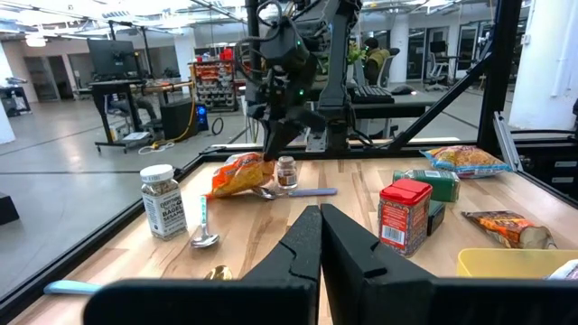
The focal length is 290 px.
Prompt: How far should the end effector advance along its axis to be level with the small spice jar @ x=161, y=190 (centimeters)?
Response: About 29.1 cm along the axis.

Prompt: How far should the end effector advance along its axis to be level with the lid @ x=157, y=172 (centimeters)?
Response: About 29.6 cm along the axis.

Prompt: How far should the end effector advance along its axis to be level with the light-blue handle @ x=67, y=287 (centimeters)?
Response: About 17.6 cm along the axis.

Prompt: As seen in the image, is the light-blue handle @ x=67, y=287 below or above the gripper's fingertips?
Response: In the image, the light-blue handle @ x=67, y=287 is below the gripper's fingertips.

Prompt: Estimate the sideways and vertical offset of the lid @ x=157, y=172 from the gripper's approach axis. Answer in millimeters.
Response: Go 205 mm to the left and 99 mm down.

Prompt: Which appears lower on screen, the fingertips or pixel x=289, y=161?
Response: The fingertips are lower in the 2D image.

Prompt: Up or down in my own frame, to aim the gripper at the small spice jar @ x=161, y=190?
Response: Shift down.

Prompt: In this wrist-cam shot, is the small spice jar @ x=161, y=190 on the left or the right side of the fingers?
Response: Left, as far as I can tell.

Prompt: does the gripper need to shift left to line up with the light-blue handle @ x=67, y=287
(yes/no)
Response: yes

